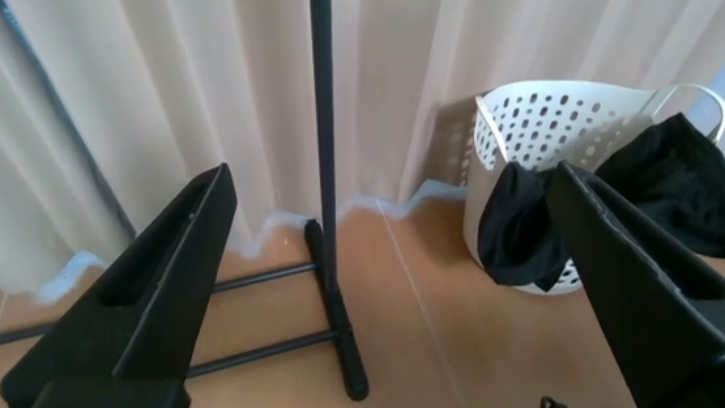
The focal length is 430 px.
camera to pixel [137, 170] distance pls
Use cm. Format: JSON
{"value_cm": 76.0}
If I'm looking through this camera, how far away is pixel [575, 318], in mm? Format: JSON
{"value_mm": 913}
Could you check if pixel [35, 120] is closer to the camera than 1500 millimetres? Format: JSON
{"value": true}
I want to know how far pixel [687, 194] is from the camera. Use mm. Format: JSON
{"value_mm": 680}
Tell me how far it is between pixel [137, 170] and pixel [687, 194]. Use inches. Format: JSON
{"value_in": 36.4}
